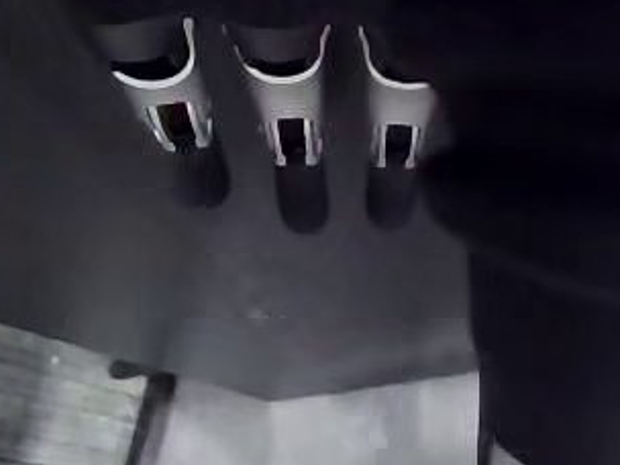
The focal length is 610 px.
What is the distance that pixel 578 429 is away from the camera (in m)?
0.062

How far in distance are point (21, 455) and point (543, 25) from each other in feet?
2.444

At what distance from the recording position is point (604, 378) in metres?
0.058

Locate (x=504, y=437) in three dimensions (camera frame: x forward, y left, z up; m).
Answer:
(0.073, -0.025, -0.026)

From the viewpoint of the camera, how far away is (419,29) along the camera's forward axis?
2.70 inches

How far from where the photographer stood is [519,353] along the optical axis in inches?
2.60

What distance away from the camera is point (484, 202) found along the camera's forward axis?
62 millimetres

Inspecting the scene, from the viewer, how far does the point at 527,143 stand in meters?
0.060

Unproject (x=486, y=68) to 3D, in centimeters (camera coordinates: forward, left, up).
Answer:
(6.3, -1.8, 1.7)

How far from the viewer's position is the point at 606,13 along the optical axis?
0.173 ft

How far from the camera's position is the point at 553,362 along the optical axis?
0.062 metres

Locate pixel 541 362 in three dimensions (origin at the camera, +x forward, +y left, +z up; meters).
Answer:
(0.063, -0.025, -0.014)

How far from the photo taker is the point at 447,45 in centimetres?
6.6
